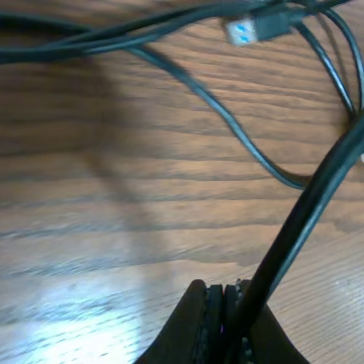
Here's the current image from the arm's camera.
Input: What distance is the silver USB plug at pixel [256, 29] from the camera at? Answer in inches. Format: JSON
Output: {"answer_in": 6.1}
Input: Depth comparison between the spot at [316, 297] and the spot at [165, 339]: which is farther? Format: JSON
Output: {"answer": "spot at [316, 297]"}
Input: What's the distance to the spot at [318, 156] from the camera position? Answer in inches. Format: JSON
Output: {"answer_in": 7.8}
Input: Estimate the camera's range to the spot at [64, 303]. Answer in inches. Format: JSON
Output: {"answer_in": 5.4}
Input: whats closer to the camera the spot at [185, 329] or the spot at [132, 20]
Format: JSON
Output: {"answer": "spot at [185, 329]"}
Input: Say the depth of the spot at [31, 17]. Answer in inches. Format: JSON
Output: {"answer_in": 4.9}
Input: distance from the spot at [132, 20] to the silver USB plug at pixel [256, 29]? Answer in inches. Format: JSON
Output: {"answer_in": 2.3}
